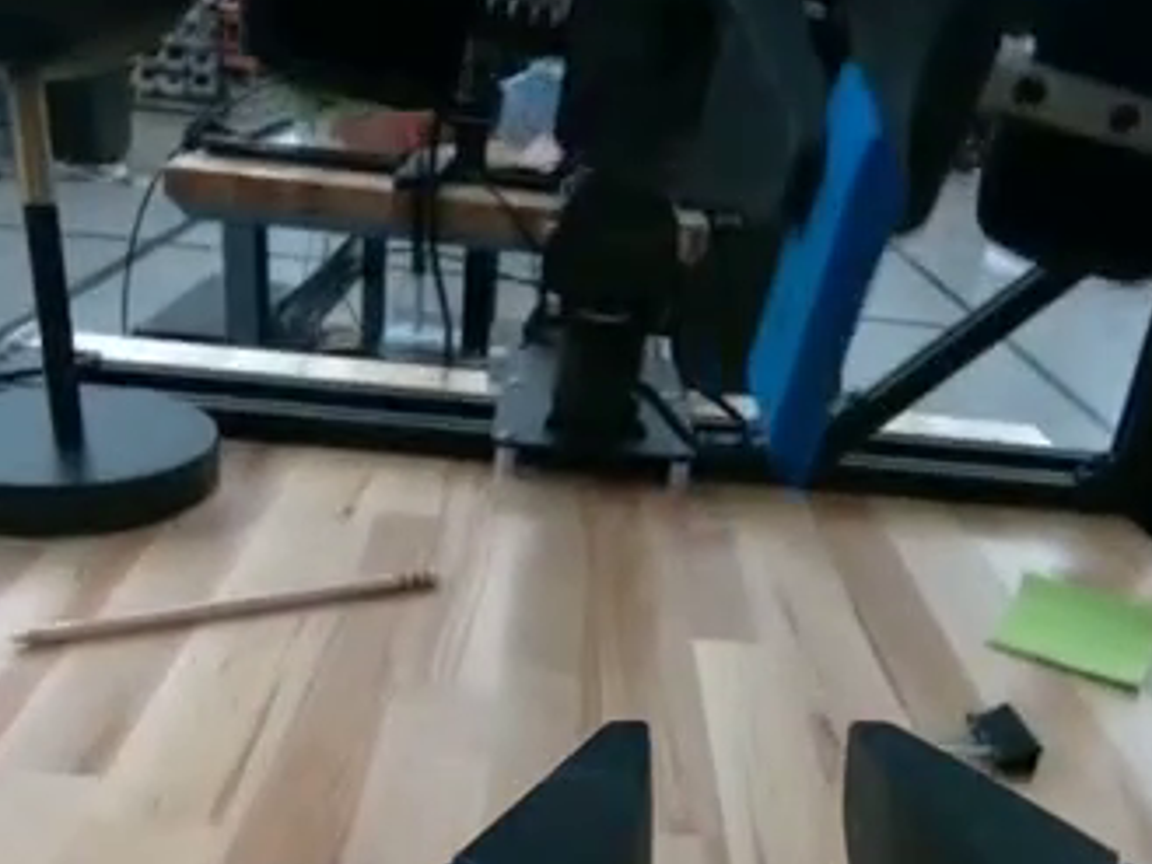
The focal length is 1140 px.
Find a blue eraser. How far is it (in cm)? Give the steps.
Pixel: (835, 239)
Endpoints: (769, 463), (878, 98)
Apparent size = sqrt((878 - 769)^2 + (463 - 98)^2) = 381 px
Physical size: about 5.0 cm
Distance from the camera = focal length * physical size / apparent size = 1140 * 5.0 / 381 = 15.0 cm
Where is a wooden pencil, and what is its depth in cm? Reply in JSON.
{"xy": [222, 610], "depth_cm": 51.3}
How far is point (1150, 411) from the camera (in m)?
0.725
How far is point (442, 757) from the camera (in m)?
0.439
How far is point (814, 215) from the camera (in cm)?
15.1
